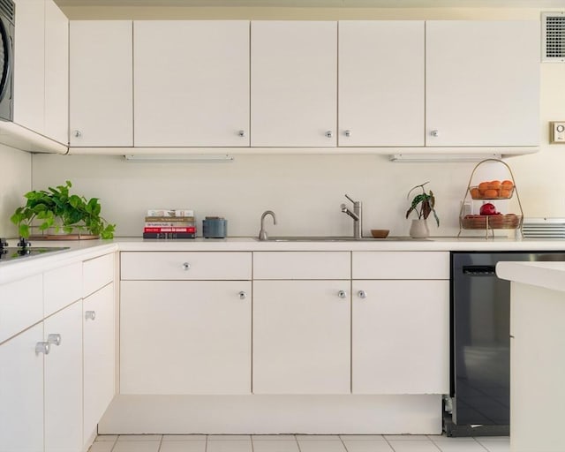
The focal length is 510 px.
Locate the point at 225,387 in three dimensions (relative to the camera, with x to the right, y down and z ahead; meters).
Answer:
(-0.27, 0.76, 2.38)

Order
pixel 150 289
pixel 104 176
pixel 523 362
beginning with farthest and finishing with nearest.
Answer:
1. pixel 104 176
2. pixel 150 289
3. pixel 523 362

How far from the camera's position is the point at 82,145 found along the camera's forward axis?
2.58m

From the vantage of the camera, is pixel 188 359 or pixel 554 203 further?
pixel 554 203

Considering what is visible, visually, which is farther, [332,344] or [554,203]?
[554,203]

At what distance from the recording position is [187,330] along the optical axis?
7.80 feet

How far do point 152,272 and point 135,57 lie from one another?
3.60ft

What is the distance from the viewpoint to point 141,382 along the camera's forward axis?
237cm

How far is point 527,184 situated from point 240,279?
183cm

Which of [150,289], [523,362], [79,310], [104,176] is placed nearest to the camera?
[523,362]

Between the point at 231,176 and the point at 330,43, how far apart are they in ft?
2.94

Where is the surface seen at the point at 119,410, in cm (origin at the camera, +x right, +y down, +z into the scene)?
(-81, 92, 251)

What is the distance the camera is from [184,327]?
2.38 m

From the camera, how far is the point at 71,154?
2.81 metres

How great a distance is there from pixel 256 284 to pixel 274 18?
1579 millimetres

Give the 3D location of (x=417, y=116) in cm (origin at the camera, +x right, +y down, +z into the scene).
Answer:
(70, -57, 262)

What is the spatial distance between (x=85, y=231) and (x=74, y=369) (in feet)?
4.08

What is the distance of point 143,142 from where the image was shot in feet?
8.48

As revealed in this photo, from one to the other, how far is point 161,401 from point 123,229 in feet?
3.20

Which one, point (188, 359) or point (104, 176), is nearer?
point (188, 359)

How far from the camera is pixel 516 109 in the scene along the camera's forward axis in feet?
8.64

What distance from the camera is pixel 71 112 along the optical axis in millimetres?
2564

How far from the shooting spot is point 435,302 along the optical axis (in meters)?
2.40
